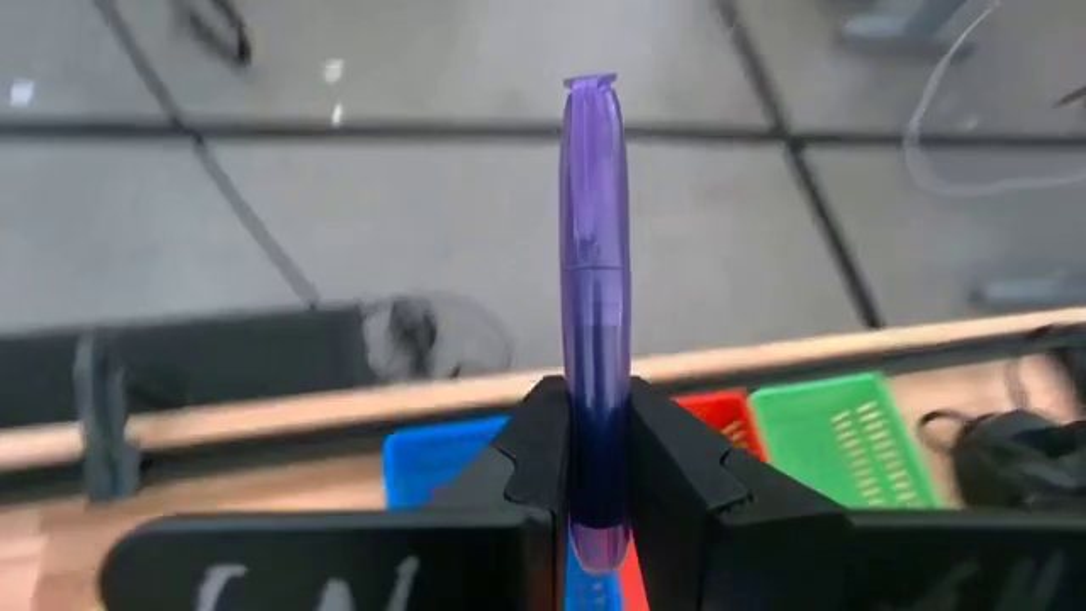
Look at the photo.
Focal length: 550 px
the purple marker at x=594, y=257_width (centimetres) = 1.2
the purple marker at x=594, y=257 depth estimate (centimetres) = 9.2
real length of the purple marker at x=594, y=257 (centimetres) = 8.6
